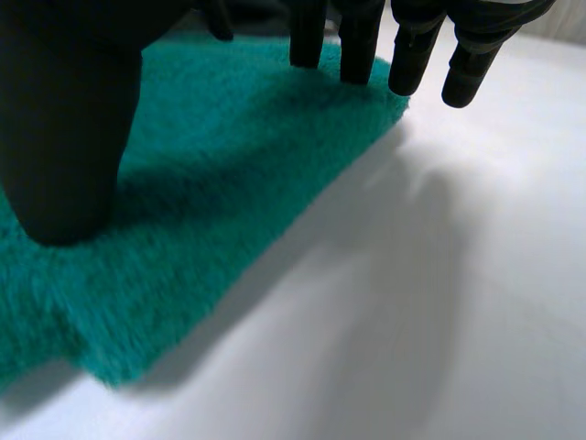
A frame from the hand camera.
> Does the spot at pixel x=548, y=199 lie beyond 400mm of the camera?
No
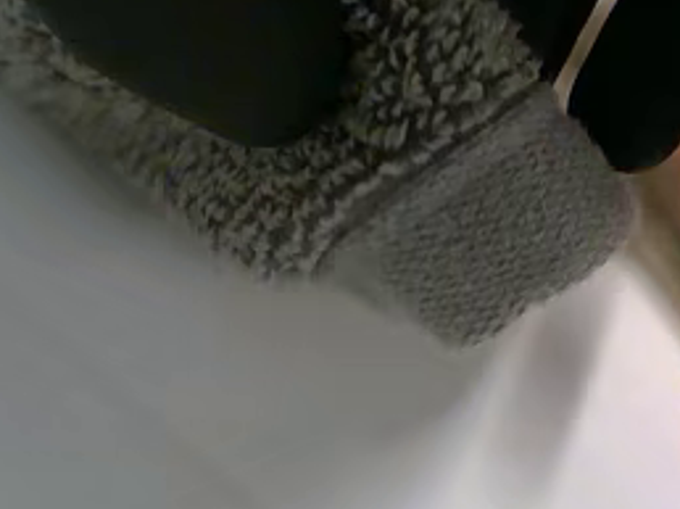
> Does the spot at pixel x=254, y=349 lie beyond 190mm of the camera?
No
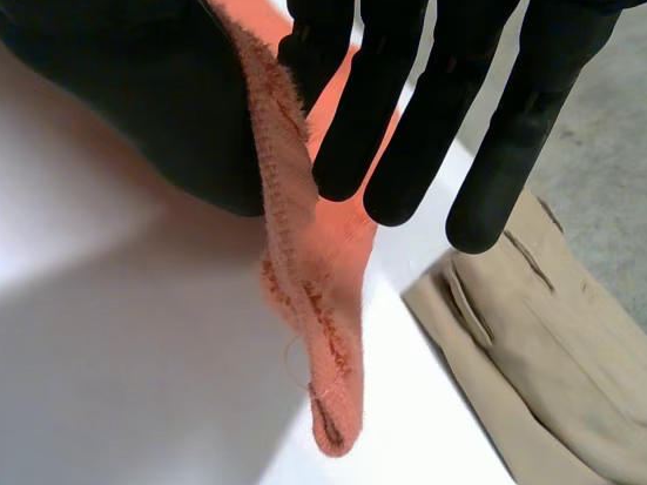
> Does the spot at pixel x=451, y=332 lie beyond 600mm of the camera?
No
